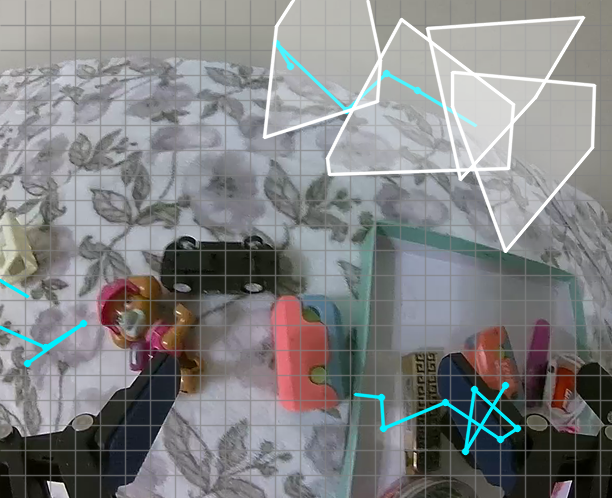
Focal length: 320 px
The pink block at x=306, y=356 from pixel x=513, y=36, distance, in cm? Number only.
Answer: 38.5
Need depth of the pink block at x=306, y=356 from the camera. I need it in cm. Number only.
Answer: 17.5
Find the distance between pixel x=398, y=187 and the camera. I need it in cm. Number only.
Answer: 26.7
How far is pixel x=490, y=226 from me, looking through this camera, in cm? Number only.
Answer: 27.3
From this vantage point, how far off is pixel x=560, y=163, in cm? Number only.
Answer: 34.0
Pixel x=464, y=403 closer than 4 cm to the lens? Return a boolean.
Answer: False
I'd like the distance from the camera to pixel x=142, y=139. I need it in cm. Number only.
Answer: 25.7
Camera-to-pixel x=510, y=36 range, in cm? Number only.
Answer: 24.1
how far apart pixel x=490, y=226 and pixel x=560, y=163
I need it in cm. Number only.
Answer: 22.6
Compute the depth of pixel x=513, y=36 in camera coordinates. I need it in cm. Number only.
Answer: 23.9
